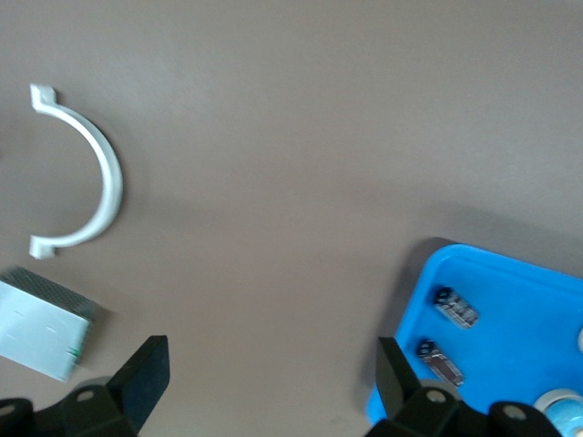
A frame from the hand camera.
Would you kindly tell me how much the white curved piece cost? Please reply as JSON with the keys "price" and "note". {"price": null, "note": "The price can't be told from the photo."}
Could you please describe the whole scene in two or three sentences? The photo looks down on a plain grey-beige surface, with black gripper fingers showing along the bottom edge. A white curved piece shaped like a handle lies at the upper left, above a pale box-like object with a dark textured side. At the lower right is a bright blue tray holding a couple of small dark objects and a round white and light blue item.
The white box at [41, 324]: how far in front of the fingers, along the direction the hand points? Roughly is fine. I'd say 25 cm.
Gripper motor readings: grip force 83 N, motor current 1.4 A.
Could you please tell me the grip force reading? 83 N
